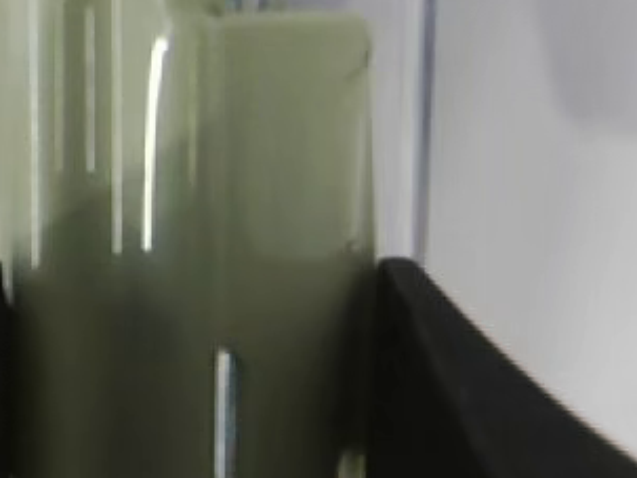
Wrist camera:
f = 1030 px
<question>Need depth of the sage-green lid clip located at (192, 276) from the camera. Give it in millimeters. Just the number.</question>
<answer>95</answer>
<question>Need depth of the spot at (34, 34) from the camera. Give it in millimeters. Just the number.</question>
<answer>95</answer>
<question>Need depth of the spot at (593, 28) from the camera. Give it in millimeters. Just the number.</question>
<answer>265</answer>
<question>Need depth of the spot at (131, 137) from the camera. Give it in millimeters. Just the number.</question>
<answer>94</answer>
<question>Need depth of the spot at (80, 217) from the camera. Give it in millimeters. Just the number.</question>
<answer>97</answer>
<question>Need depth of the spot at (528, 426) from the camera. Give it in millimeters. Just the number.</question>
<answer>88</answer>
